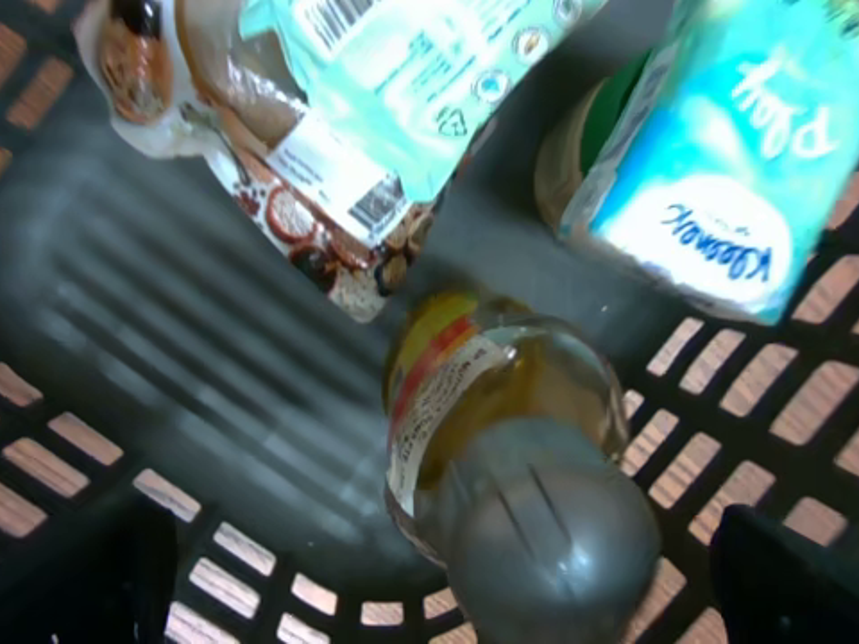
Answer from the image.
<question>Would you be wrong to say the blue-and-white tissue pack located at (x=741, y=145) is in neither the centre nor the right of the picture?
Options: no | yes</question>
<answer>yes</answer>
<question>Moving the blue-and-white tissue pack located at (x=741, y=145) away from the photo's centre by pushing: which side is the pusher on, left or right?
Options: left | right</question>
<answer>left</answer>
